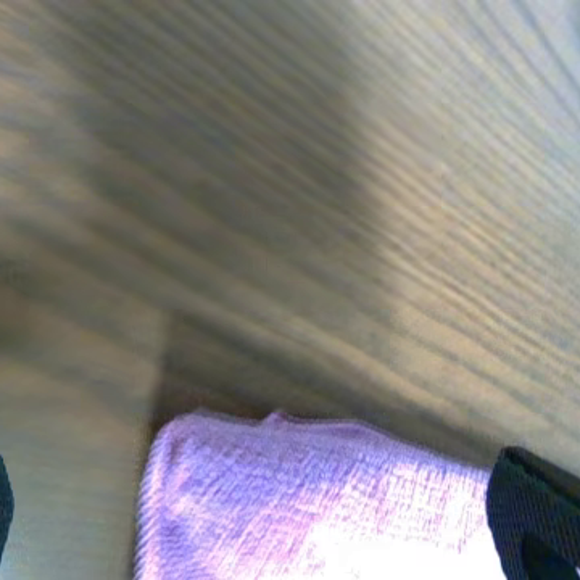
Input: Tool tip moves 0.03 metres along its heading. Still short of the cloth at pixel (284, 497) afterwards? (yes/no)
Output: Yes.
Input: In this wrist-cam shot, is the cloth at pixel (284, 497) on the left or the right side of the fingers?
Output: For the cloth at pixel (284, 497), it's right.
